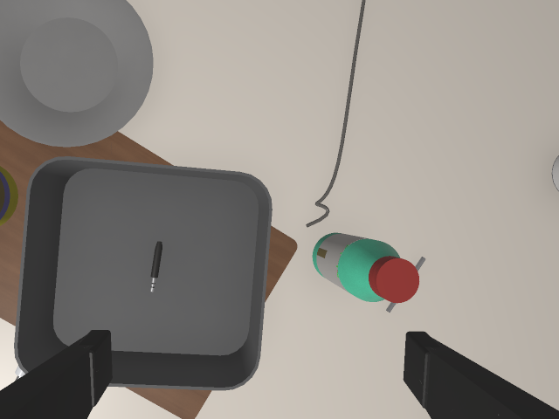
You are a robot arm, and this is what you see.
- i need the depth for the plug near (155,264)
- approx. 35.0 centimeters
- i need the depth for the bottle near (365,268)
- approx. 28.3 centimeters
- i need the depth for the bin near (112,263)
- approx. 35.0 centimeters
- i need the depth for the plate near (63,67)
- approx. 34.0 centimeters
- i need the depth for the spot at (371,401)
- approx. 40.0 centimeters
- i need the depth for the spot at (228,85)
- approx. 37.3 centimeters
